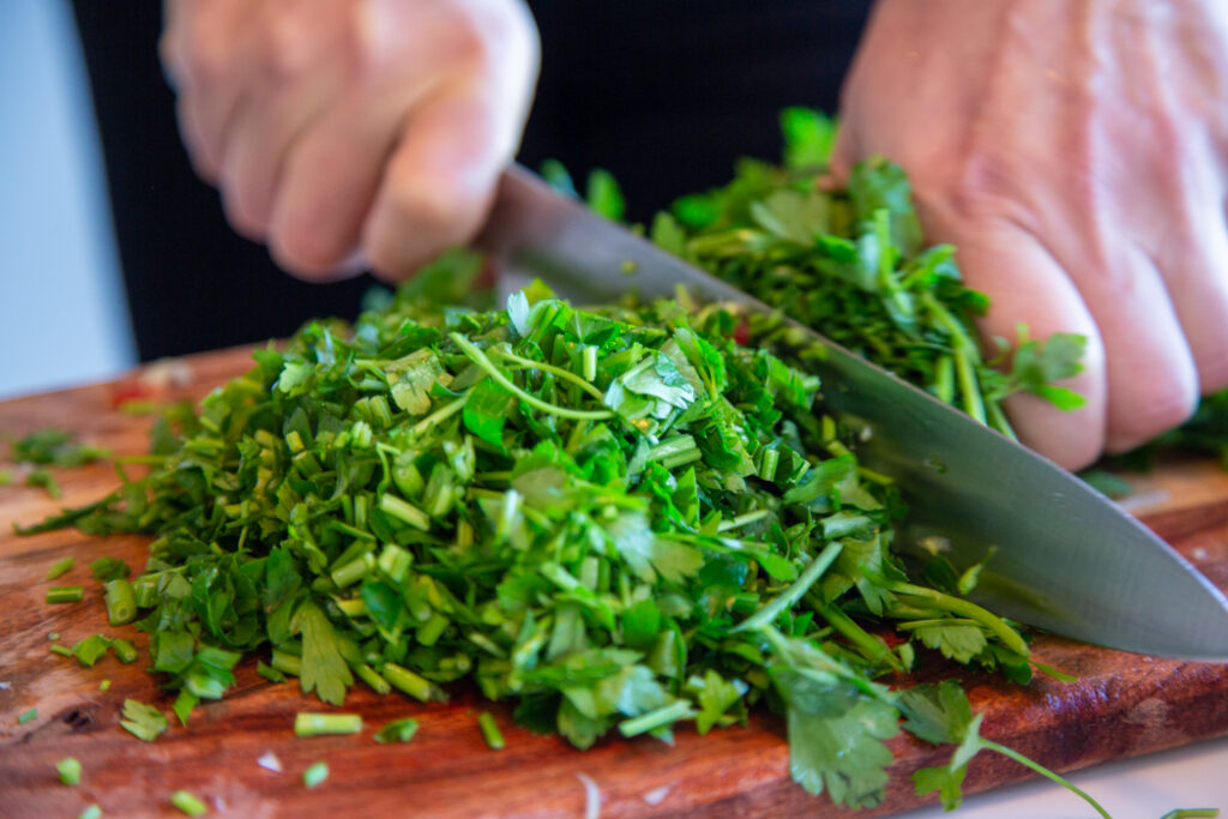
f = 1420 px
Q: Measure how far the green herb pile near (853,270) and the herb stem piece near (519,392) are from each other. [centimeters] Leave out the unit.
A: 7.7
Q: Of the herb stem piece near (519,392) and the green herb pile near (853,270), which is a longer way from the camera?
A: green herb pile
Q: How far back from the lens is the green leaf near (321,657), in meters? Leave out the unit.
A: 0.214
